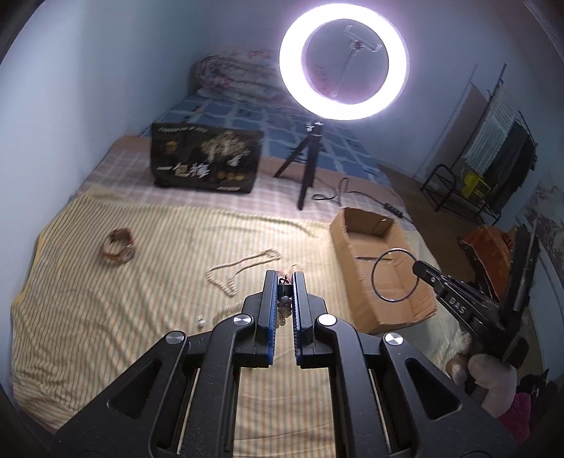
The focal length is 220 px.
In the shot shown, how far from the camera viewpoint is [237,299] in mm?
309

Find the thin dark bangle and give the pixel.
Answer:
[397,274]

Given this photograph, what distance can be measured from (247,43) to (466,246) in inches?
88.68

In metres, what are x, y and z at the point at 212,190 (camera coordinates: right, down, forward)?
(-0.153, -0.070, 0.458)

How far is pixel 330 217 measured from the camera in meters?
0.520

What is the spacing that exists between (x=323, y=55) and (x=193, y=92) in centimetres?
96.3

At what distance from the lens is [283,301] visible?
107 millimetres

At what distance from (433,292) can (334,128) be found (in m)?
1.092

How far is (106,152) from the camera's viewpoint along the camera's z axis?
0.430 m

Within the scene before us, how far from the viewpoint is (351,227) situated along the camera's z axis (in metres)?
0.485

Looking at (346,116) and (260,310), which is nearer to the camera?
(260,310)

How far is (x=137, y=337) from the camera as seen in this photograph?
0.702 feet

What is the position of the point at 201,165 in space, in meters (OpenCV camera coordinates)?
(-0.167, -0.118, 0.417)

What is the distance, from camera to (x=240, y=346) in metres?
0.068

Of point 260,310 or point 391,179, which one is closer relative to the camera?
point 260,310

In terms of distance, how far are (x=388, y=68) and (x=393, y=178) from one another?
1.720 metres

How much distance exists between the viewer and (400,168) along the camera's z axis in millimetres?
1972

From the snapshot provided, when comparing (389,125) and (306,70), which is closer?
(306,70)
